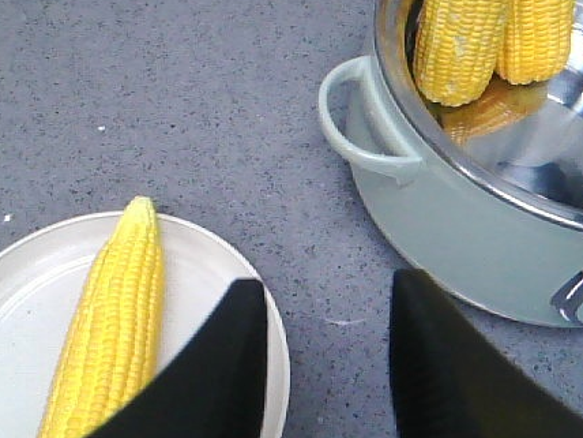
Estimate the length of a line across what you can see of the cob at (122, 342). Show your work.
Real size ~ 4.5 cm
Opposite edges: (69, 326), (155, 353)
Size in pixels = sqrt((155 - 69)**2 + (353 - 326)**2) = 90 px
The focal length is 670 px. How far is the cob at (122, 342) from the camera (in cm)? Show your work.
Depth = focal length * real size / size in pixels = 670 * 4.5 / 90 = 33.5 cm
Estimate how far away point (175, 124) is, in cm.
47.3
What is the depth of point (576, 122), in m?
0.46
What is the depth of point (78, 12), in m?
0.53
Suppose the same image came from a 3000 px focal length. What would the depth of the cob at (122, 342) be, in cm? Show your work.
Depth = focal length * real size / size in pixels = 3000 * 4.5 / 90 = 150.0 cm
